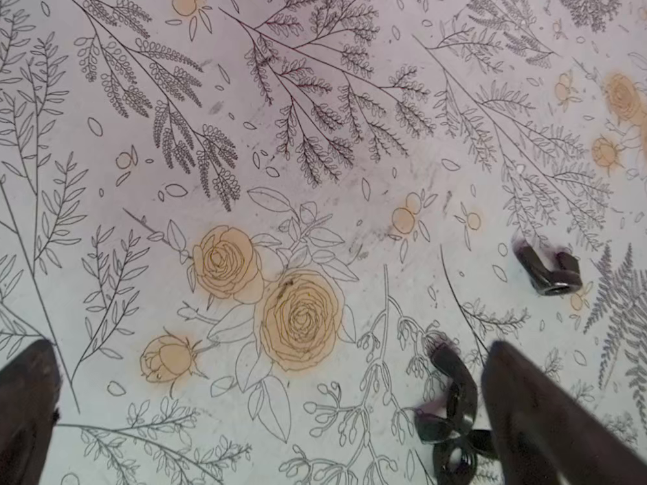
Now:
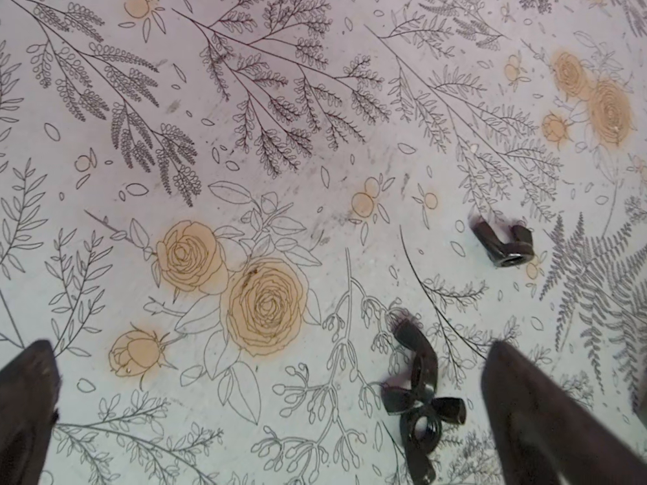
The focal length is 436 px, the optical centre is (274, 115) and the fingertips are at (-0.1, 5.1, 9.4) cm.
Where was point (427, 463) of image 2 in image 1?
out of view
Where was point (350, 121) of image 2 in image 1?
[394, 133]
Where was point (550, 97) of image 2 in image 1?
[602, 120]
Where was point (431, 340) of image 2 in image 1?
[469, 367]
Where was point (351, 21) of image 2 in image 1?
[399, 30]
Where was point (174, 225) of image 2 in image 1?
[211, 229]
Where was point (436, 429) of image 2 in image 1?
[471, 462]
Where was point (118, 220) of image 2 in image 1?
[155, 221]
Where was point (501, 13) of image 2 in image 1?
[553, 29]
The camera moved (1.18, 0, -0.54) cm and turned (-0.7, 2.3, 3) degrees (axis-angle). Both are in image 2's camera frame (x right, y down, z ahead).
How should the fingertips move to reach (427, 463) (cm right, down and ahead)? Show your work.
Same point in image 1: out of view, so can't triangulate
Depth by eye ≈ 20.2 cm
Right of the camera ≈ 7.2 cm
Down from the camera ≈ 15.1 cm
From the fingertips = (right, down, depth) − fingertips = (7.2, 15.1, 20.2) − (-0.1, 5.1, 9.4) = (7.3, 10.0, 10.8) cm
Between the fingers? no
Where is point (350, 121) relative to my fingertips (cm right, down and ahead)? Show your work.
Same point in image 1: (394, 133)
Lens distortion: small
With the camera's turn undone = (394, 133) rotated by (0.7, -2.3, -3) degrees = (376, 122)
Parallax in x = 376 − 350 = 26 px
Pixels from centre = 376 − 274 = 102 px
Depth = (focal length × move right − pixels from centre × move ahead) / parallax = (436 × 1.18 − 102 × (-0.54)) / 26 = (514.48 − (-55.08)) / 26 = 569.56 / 26 = 21.9 cm
Right of the camera = (x − centre x) × depth / focal length = (350 − 274) × 21.9 / 436 = 3.8 cm
Down from the camera = (y − centre y) × depth / focal length = (121 − 115) × 21.9 / 436 = 0.3 cm
From the fingertips = (right, down, depth) − fingertips = (3.8, 0.3, 21.9) − (-0.1, 5.1, 9.4) = (3.9, -4.8, 12.5) cm
Between the fingers? no
